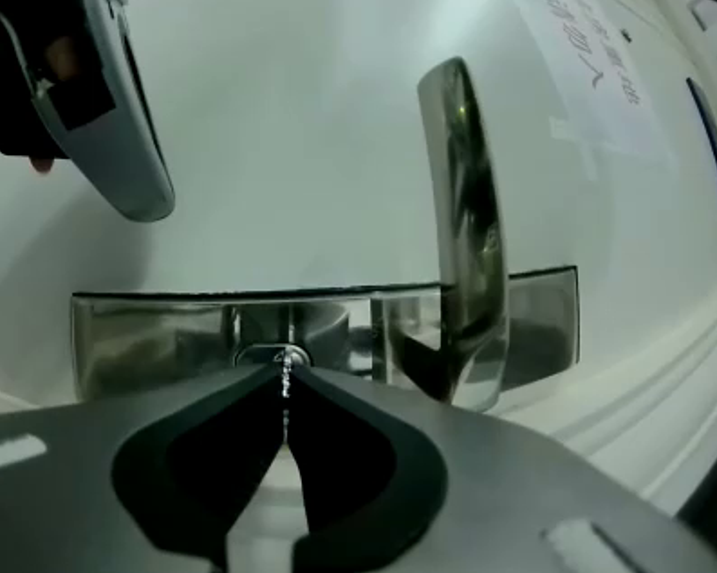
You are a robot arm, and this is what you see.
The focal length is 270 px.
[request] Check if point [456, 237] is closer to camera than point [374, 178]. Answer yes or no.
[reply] yes
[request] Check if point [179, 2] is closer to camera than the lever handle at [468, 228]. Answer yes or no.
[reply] no
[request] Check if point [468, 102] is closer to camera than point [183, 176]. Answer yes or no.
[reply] yes
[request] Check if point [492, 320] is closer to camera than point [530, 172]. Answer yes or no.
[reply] yes
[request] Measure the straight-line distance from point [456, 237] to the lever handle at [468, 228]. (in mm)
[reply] 6 millimetres
